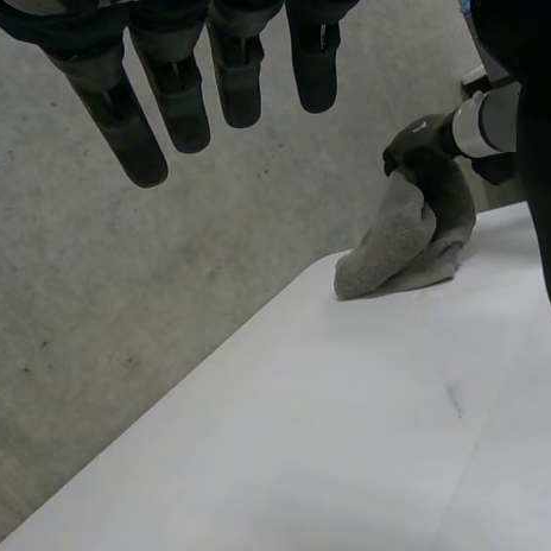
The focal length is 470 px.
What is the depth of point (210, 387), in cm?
65.4
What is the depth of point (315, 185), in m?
1.029
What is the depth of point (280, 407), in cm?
50.1
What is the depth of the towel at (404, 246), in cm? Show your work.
Real size ≈ 14.9 cm
Edge pixels: (393, 172), (411, 288)
Apparent size = √((411 − 393)² + (288 − 172)²) = 117 px
Distance = focal length × real size / apparent size = 470 × 14.9 / 117 = 59.9 cm
